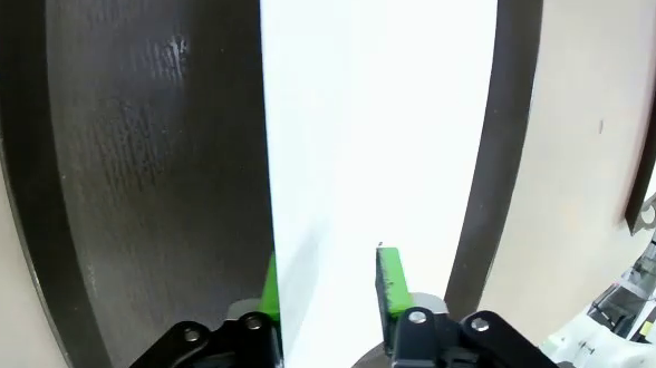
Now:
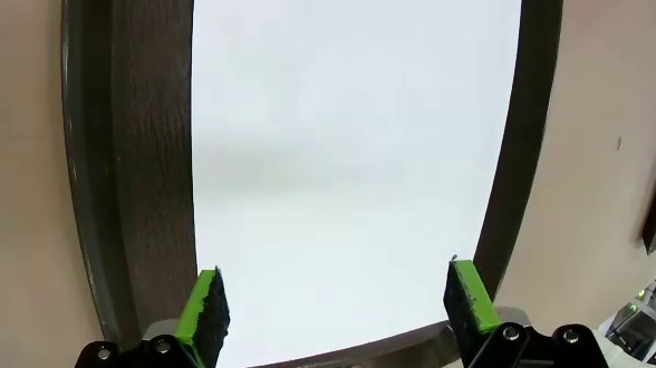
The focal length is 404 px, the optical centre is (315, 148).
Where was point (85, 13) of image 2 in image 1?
[13, 17]
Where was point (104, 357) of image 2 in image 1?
on the gripper
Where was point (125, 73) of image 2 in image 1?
[62, 80]
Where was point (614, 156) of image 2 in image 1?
[595, 140]
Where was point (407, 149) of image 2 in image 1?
[381, 147]
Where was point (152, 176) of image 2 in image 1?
[100, 194]
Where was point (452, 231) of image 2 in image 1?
[433, 230]
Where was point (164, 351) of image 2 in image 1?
on the gripper
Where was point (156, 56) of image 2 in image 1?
[95, 59]
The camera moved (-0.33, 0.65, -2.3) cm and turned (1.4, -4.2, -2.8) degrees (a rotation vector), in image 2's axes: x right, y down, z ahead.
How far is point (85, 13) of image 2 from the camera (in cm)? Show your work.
Match in image 1: (13, 17)
Lens distortion: too large to triangulate
Estimated depth: about 15.0 cm
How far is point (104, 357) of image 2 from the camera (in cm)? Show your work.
Match in image 1: it moves with the camera, so can't triangulate
Estimated depth: about 8.4 cm
